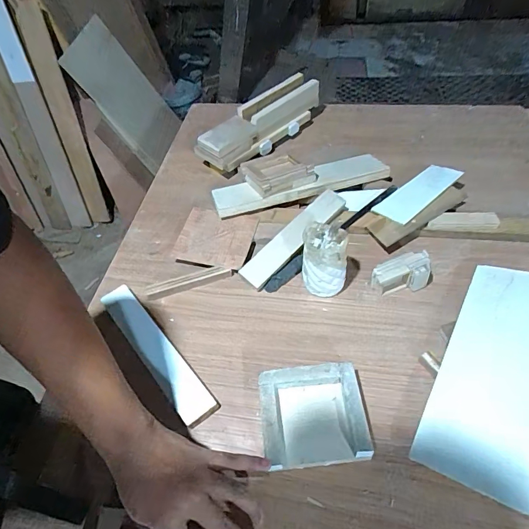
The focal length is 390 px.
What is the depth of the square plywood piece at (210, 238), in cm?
67.2
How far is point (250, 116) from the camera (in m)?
0.797
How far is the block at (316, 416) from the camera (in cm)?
47.5
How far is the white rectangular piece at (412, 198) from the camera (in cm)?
68.1
